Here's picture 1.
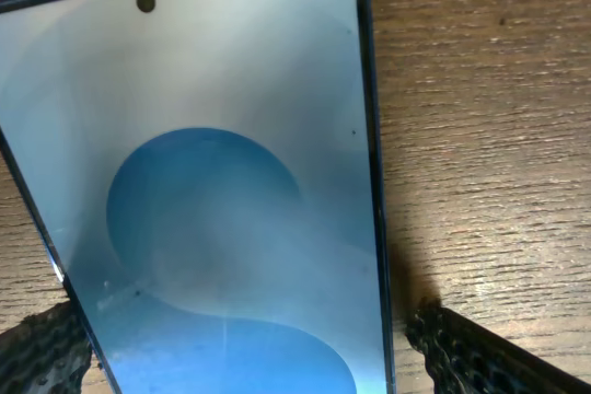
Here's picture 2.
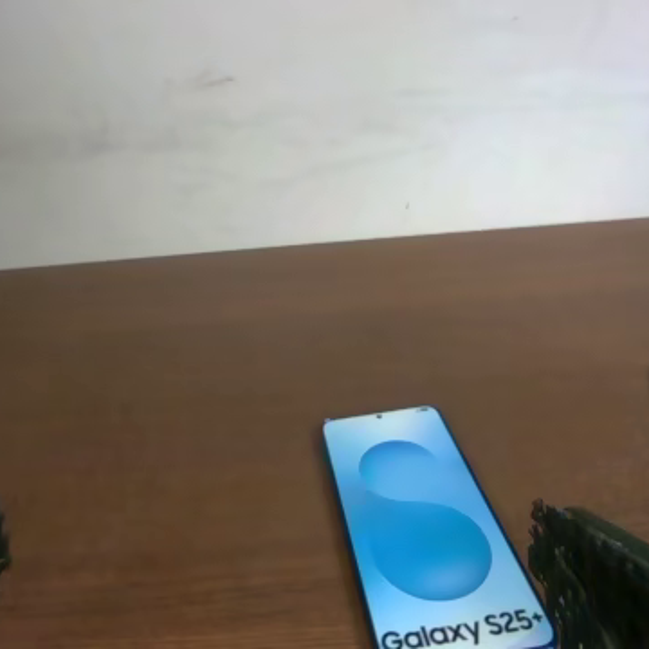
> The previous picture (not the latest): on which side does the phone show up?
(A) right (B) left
B
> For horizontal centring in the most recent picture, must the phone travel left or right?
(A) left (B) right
A
